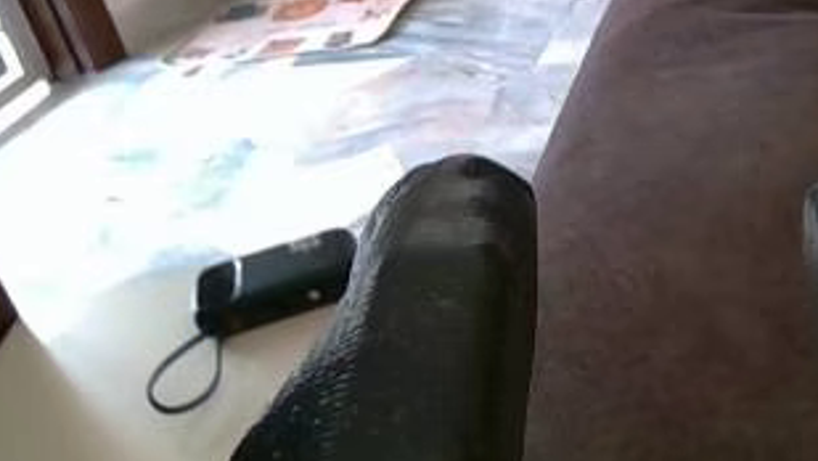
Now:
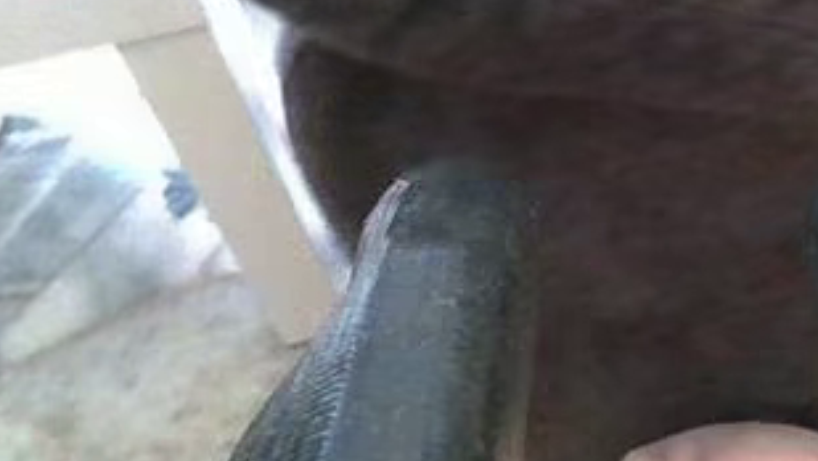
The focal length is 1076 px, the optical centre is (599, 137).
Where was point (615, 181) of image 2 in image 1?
out of view
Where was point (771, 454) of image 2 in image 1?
out of view
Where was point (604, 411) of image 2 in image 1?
out of view
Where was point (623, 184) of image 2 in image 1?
out of view
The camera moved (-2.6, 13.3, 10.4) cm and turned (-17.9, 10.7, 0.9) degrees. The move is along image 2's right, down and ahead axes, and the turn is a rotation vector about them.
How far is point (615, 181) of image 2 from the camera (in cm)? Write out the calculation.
Match in image 1: out of view, so can't triangulate
Depth ≈ 28.0 cm
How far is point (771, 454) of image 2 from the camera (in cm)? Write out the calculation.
Match in image 1: out of view, so can't triangulate
Depth ≈ 33.6 cm
